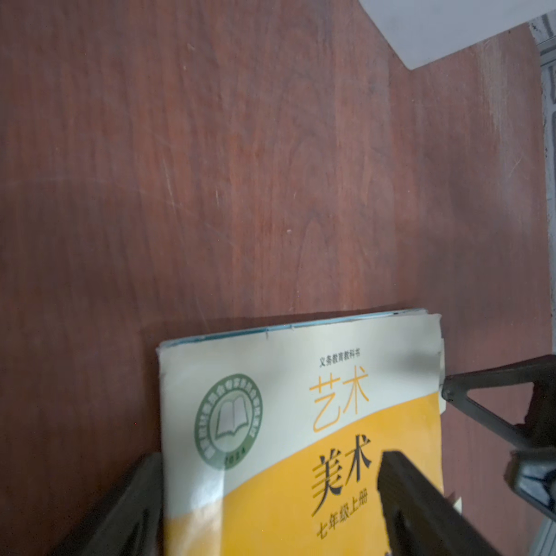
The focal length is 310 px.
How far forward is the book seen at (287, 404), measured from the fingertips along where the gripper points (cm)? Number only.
3.1
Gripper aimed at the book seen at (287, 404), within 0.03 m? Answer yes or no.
Yes.
